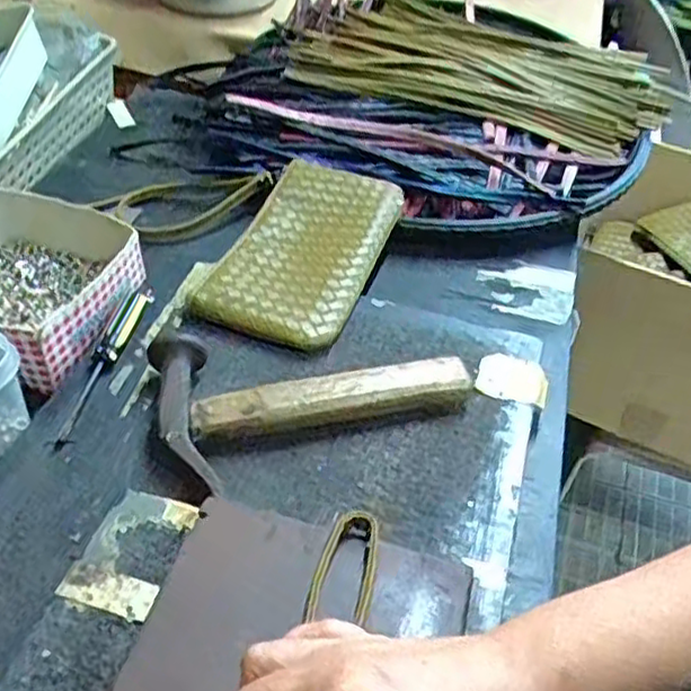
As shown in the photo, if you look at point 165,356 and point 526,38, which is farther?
point 526,38

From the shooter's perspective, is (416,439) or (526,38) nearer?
(416,439)

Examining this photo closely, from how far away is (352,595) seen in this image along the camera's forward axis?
342 millimetres

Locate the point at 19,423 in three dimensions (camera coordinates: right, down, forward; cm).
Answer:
(-20.5, 4.9, 47.2)

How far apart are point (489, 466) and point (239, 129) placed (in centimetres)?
42.0

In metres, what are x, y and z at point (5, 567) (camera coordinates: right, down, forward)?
(-0.182, 0.119, 0.401)

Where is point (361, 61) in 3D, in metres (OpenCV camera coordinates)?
(0.016, -0.295, 0.777)

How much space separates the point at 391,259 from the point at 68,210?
0.26 meters

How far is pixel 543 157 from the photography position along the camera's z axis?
71.4 centimetres

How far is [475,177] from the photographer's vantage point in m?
0.70

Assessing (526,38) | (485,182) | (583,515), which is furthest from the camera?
(583,515)

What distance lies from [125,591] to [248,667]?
95 mm

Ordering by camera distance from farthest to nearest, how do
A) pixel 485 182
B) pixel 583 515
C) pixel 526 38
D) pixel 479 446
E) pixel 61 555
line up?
pixel 583 515 > pixel 526 38 > pixel 485 182 > pixel 479 446 > pixel 61 555

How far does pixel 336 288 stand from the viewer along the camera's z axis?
1.814ft

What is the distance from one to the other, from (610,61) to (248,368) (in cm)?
55.8

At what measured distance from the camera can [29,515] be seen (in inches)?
16.65

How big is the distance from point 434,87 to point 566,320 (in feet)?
0.96

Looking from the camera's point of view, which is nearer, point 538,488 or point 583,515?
point 538,488

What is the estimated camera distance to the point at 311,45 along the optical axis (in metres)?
0.82

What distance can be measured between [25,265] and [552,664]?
49.2 centimetres

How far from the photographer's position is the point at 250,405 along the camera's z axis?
45.7 centimetres

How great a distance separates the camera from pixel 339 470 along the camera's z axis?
1.501ft

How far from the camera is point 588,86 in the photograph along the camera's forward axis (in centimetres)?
76.6
